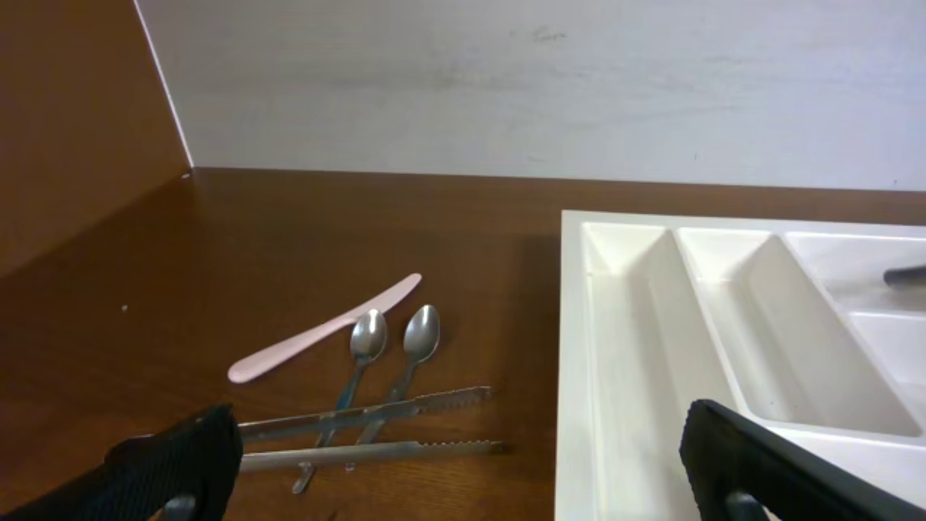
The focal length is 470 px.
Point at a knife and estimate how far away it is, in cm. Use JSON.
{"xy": [252, 366], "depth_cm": 34.5}
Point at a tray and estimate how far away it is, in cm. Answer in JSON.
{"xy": [738, 311], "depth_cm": 38.1}
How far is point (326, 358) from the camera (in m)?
0.351
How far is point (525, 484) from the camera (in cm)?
26.1
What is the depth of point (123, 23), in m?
0.585
